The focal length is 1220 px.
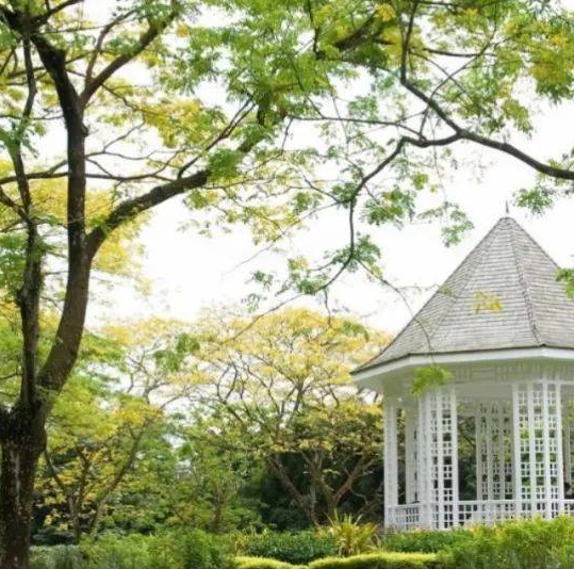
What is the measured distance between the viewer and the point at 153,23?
512 inches

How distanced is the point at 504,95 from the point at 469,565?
22.9 feet

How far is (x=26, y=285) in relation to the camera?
13036mm

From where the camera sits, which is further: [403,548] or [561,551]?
[403,548]

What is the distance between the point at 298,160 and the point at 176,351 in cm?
237

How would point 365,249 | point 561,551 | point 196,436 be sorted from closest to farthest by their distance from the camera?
1. point 365,249
2. point 561,551
3. point 196,436

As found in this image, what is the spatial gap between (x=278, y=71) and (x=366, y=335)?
3.06 metres

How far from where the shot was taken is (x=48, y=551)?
2094cm

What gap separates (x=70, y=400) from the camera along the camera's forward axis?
2074 centimetres

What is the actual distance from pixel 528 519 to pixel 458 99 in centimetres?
852

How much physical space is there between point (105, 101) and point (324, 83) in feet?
18.8

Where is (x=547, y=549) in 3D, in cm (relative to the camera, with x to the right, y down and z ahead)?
(340, 344, 1625)

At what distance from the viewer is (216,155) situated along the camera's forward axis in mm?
12152

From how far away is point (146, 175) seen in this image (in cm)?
1425

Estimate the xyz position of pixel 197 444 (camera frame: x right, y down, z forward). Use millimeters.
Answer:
(-1989, 3544, 27322)

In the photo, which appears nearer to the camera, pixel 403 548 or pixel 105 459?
pixel 403 548

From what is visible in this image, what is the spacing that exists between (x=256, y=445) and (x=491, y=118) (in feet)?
57.7

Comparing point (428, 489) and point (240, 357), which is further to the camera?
point (240, 357)

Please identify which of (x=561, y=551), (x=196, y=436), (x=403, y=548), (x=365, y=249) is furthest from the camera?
(x=196, y=436)

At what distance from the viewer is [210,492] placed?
88.7ft

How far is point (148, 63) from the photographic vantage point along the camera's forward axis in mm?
14410

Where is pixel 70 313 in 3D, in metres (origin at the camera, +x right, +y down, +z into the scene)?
(-2.48, 0.33, 13.98)

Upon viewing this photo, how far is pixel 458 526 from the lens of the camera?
20.8m
